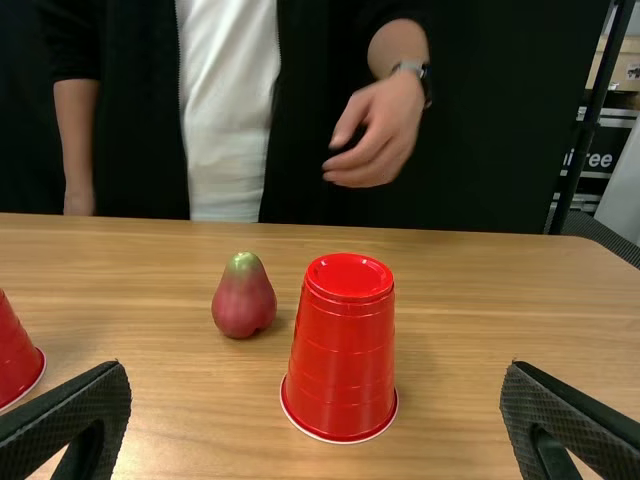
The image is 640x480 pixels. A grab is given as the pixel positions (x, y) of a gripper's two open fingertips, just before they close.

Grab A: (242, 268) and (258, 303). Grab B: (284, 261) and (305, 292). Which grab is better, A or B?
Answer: A

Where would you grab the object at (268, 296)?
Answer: [[197, 283], [289, 278]]

